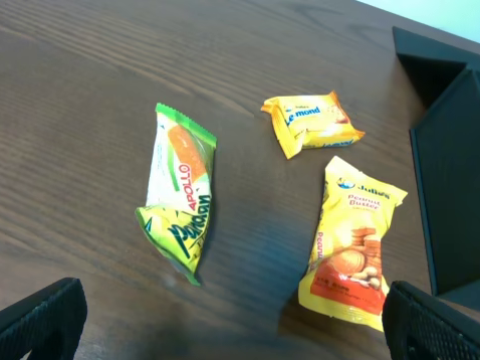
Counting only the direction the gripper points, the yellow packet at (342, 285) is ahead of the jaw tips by 8 cm.
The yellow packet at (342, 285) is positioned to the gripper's right.
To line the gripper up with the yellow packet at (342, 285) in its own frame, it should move 7 cm right and 7 cm down.
